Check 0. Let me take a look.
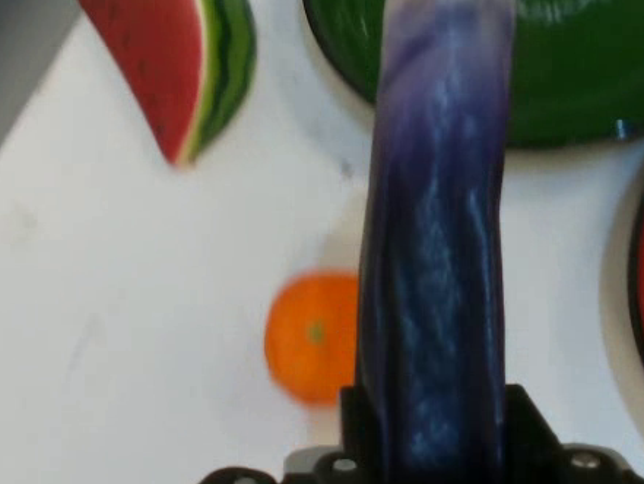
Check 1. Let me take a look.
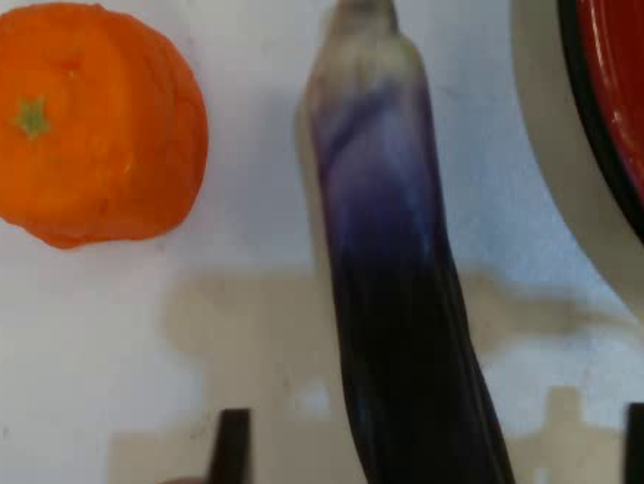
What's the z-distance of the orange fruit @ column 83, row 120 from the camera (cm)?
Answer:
20.9 centimeters, roughly.
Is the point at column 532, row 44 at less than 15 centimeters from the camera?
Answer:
nope
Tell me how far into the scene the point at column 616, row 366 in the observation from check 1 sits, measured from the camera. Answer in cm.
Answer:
Somewhere near 24.0 centimeters.
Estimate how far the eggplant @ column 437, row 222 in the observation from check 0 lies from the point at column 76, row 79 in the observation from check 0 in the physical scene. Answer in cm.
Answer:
About 38.5 centimeters.
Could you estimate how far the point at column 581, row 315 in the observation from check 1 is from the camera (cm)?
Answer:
Approximately 24.2 centimeters.
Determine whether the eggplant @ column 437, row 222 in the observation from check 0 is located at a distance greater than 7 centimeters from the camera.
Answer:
yep
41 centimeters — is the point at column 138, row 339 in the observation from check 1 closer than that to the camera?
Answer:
yep
